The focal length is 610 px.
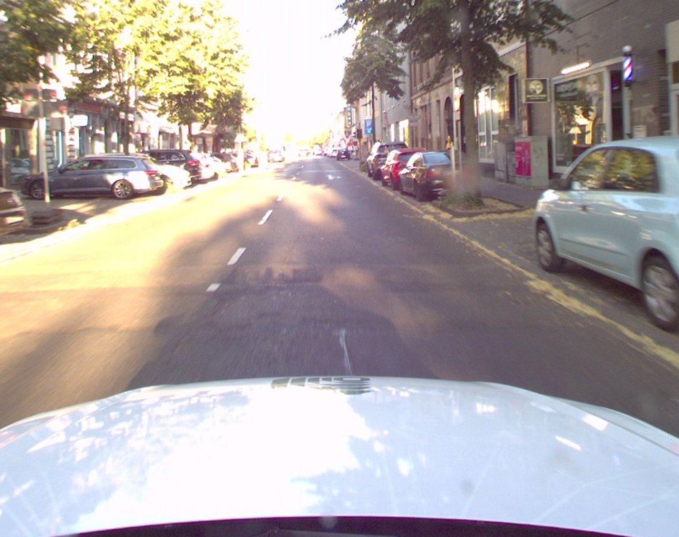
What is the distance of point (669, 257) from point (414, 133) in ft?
123

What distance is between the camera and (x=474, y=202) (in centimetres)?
1421

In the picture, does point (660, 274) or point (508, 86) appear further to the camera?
point (508, 86)

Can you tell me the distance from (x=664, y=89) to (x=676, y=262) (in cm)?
884

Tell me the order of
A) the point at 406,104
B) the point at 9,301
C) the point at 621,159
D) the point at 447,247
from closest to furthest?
the point at 621,159 < the point at 9,301 < the point at 447,247 < the point at 406,104

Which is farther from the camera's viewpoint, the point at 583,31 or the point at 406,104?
the point at 406,104

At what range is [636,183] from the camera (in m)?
5.56

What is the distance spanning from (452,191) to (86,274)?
9.23 meters

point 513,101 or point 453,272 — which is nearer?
point 453,272

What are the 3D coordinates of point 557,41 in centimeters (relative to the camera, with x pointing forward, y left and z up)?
(1655, -614, 627)

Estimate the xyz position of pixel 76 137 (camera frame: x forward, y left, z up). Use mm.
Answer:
(30044, 13511, 6553)

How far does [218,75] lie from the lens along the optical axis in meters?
34.0

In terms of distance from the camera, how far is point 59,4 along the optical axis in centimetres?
1147

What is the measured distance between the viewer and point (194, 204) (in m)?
18.2

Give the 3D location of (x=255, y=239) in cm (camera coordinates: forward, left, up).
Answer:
(1046, 146, 52)

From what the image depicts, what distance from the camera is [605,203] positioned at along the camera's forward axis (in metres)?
5.93

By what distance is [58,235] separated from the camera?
481 inches

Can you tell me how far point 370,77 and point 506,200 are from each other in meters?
22.6

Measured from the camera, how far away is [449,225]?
12292 millimetres

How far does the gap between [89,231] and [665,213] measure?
37.0 ft

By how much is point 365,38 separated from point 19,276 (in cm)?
3212

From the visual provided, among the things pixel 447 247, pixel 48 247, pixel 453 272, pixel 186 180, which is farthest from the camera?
pixel 186 180

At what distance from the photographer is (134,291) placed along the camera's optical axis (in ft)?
22.4
